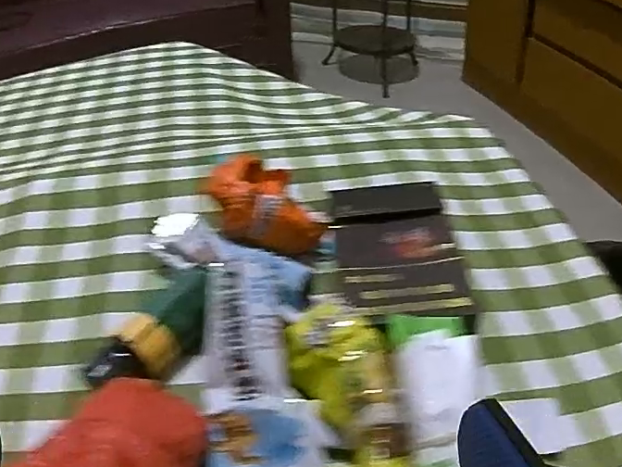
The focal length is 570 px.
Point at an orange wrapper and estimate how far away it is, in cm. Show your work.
Location: (262, 212)
Edge pixels: (206, 182), (323, 232)
Apparent size = sqrt((323 - 206)**2 + (232 - 182)**2) = 127 px
Physical size ~ 5.9 cm
Distance = focal length * physical size / apparent size = 570 * 5.9 / 127 = 26.5 cm
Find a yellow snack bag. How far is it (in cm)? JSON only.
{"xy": [341, 365], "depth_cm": 18.7}
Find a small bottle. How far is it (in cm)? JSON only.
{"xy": [155, 342], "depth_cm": 21.7}
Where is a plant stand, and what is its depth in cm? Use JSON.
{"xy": [376, 42], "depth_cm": 176.0}
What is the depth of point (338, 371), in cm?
18.8
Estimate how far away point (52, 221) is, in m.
0.316
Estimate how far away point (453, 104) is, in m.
1.674
